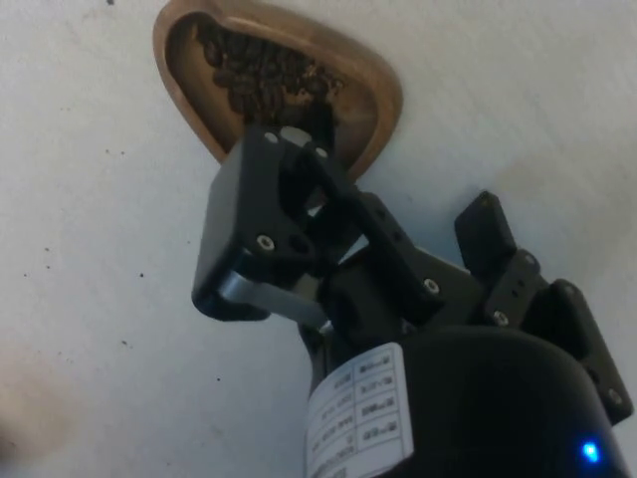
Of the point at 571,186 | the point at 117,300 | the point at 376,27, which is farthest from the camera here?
the point at 117,300

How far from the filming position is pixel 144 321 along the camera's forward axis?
12.93 inches

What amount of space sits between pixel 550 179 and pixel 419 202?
5.9cm

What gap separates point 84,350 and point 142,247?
0.084m

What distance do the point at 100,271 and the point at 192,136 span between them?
9.3 centimetres

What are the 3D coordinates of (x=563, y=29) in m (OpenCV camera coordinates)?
(0.094, -0.085, 0.236)

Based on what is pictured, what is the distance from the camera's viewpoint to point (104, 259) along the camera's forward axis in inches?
11.97

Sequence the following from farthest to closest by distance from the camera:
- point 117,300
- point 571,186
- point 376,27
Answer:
point 117,300 → point 571,186 → point 376,27

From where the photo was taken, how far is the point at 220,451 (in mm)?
394

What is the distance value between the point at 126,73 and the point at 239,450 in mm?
250

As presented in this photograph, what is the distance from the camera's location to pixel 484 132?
0.262 meters

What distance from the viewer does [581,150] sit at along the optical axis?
26.6 cm

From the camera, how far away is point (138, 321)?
1.076 ft

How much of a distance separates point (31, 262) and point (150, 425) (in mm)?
133

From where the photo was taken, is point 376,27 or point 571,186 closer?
point 376,27

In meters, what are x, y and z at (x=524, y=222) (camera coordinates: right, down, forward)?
(0.097, -0.013, 0.288)

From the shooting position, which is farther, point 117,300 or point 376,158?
point 117,300

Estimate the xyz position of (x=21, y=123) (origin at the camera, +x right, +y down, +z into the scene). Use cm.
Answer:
(-12.8, -5.4, 26.2)

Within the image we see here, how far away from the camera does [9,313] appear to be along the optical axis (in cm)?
32.5

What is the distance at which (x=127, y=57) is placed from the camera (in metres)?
0.244

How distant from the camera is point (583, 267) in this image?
0.995ft

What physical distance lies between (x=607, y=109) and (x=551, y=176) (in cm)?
3.6
